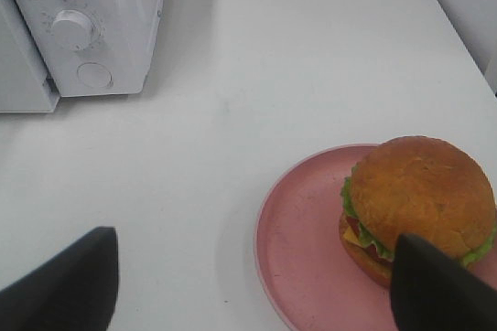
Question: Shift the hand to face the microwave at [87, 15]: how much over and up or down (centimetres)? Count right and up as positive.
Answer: -16.0, 3.0

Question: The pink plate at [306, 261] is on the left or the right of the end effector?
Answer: right

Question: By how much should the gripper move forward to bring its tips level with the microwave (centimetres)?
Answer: 36.5

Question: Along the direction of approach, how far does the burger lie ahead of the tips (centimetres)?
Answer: 15.2

